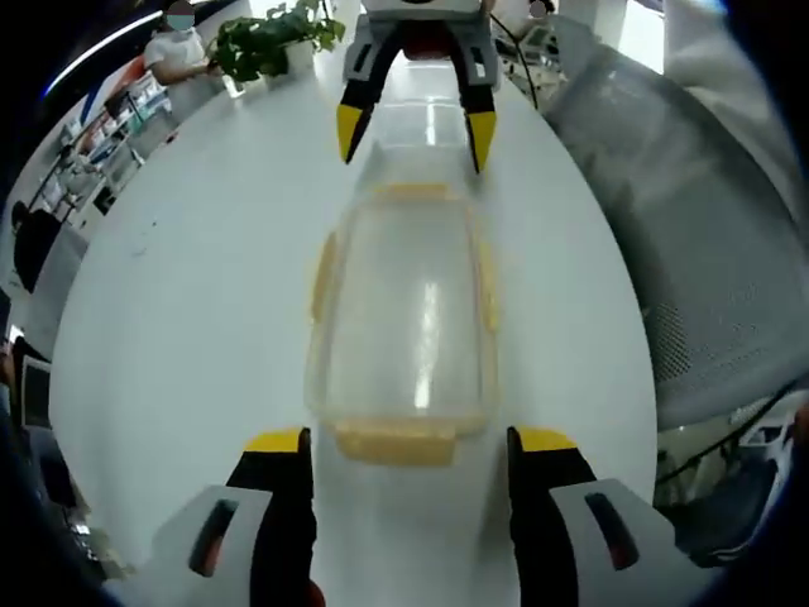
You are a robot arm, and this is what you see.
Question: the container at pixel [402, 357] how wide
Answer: 11.7 centimeters

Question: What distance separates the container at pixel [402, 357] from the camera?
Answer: 15.6 centimeters

